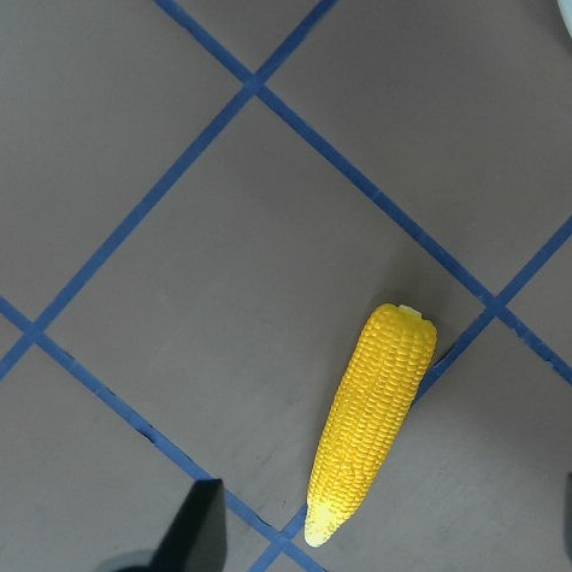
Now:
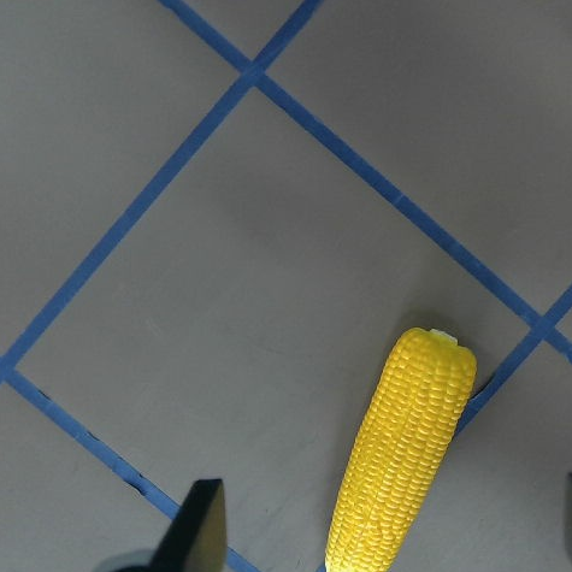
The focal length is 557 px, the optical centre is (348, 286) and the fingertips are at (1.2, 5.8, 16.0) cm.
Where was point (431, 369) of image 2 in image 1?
[398, 336]
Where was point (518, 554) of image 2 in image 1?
[471, 498]
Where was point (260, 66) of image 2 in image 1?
[261, 79]
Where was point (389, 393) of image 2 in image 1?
[363, 357]
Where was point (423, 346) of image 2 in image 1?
[392, 318]
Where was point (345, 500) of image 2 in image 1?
[324, 446]
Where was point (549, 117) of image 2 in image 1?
[505, 127]
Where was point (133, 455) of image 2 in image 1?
[144, 409]
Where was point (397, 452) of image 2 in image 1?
[368, 405]
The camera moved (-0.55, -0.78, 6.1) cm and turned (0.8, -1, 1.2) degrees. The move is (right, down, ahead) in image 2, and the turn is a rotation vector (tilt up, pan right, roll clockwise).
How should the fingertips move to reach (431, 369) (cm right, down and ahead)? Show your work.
Match in image 1: (398, 336)
Lens distortion: small
Corrected for the turn = (398, 336) rotated by (-0.8, 1, -1.2) degrees = (409, 343)
Shift in y = 343 − 369 = -26 px
Pixels from centre = 343 − 286 = 57 px
Depth = (focal length × move down − pixels from centre × move ahead) ÷ shift = (557 × (-0.78) − 57 × 6.1) ÷ (-26) = (-434.46 − 347.7) ÷ (-26) = -782.16 ÷ (-26) = 30.1 cm
Right of the camera = (x − centre x) × depth ÷ focal length = (431 − 348) × 30.1 ÷ 557 = 4.5 cm
Down from the camera = (y − centre y) × depth ÷ focal length = (369 − 286) × 30.1 ÷ 557 = 4.5 cm
From the fingertips = (right, down, depth) − fingertips = (4.5, 4.5, 30.1) − (1.2, 5.8, 16.0) = (3.3, -1.3, 14.1) cm
Would the fingertips close on that exact spot? no
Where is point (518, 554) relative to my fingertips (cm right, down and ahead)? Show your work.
Match in image 1: (471, 498)
Lens distortion: small
Corrected for the turn = (471, 498) rotated by (-0.8, 1, -1.2) degrees = (486, 505)
Shift in y = 505 − 554 = -49 px
Pixels from centre = 505 − 286 = 219 px
Depth = (focal length × move down − pixels from centre × move ahead) ÷ shift = (557 × (-0.78) − 219 × 6.1) ÷ (-49) = (-434.46 − 1335.9) ÷ (-49) = -1770.36 ÷ (-49) = 36.1 cm
Right of the camera = (x − centre x) × depth ÷ focal length = (518 − 348) × 36.1 ÷ 557 = 11.0 cm
Down from the camera = (y − centre y) × depth ÷ focal length = (554 − 286) × 36.1 ÷ 557 = 17.4 cm
From the fingertips = (right, down, depth) − fingertips = (11.0, 17.4, 36.1) − (1.2, 5.8, 16.0) = (9.8, 11.6, 20.1) cm
Would the fingertips close on that exact spot? no
